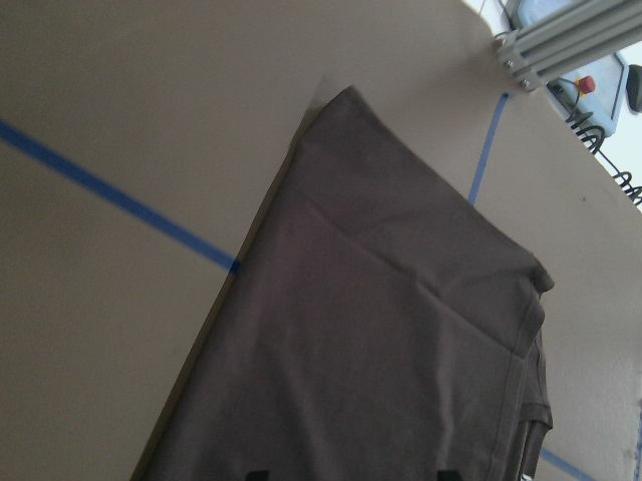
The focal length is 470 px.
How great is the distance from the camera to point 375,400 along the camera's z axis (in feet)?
1.200

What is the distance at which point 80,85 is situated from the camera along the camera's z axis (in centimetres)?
28.0

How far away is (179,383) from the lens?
0.285m

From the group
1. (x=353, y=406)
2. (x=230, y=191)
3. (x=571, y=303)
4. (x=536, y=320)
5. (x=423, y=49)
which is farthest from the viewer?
(x=571, y=303)

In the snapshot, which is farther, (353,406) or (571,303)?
(571,303)

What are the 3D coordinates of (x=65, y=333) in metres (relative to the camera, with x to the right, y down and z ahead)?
(-0.141, 0.050, 0.256)

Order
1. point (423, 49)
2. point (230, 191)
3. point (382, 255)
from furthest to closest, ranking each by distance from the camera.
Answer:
point (423, 49) > point (382, 255) > point (230, 191)

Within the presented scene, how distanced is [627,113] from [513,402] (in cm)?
79.0

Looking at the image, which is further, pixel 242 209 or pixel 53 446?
pixel 242 209

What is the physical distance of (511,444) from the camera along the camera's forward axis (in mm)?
449

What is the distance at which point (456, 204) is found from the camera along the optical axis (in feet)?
1.496

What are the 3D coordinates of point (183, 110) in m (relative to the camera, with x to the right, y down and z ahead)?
(-0.093, -0.089, 0.314)

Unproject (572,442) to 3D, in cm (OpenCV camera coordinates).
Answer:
(27.3, 21.7, 50.7)

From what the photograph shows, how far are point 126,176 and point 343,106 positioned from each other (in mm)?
189

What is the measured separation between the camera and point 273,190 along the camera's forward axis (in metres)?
0.344

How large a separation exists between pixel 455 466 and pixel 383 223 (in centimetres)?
21.9

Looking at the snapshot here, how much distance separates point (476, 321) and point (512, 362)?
6.5 cm

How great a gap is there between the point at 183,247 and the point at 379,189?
0.179 meters

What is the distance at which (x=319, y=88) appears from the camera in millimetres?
383

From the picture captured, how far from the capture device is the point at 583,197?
0.599m

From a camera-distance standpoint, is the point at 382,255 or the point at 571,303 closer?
the point at 382,255

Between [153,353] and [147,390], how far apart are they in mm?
21

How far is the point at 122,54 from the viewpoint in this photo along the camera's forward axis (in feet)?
0.975
